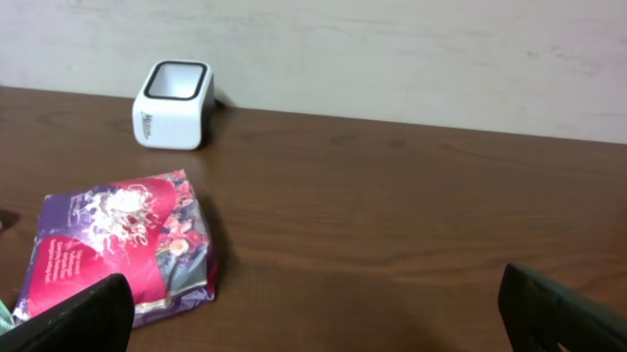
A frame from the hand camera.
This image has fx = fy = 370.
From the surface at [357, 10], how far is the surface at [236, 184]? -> 0.314 metres
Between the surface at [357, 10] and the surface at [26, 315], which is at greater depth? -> The surface at [357, 10]
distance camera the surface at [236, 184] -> 0.426 metres
